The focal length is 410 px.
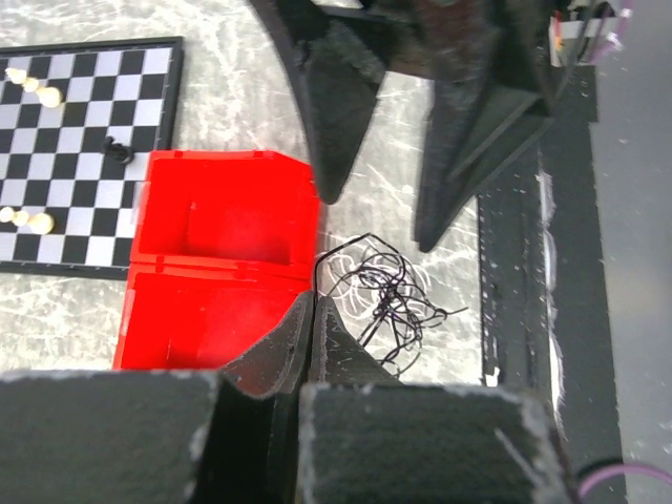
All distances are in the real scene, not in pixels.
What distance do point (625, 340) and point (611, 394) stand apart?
53 millimetres

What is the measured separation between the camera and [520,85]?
153 mm

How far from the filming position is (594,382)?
0.388 meters

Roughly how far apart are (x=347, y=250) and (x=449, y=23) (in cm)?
34.7

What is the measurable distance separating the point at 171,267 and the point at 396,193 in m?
0.249

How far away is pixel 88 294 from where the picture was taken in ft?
1.664

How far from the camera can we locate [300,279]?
0.419m

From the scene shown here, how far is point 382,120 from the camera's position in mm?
474

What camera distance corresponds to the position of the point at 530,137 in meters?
0.175

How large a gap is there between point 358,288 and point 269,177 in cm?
15.4

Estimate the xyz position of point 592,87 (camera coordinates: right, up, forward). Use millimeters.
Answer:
(276, 178, 434)

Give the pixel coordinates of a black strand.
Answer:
[317,266]

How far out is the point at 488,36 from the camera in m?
0.112

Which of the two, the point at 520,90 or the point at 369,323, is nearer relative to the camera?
the point at 520,90

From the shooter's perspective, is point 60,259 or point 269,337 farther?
point 60,259

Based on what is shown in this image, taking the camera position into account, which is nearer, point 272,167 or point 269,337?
point 269,337

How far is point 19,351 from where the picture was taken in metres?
0.512

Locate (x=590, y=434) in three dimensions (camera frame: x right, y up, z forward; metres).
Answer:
(0.241, -0.169, 0.382)
